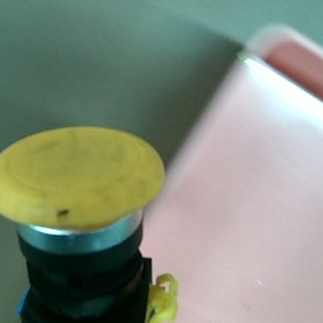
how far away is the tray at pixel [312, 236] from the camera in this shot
0.350m.

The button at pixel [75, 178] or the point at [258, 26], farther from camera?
The point at [258, 26].

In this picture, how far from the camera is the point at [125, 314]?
0.101m.

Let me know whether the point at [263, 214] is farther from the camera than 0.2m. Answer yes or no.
Yes.

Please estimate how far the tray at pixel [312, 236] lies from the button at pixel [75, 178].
0.294m.

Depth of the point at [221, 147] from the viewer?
0.336m.

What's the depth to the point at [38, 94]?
0.334m.

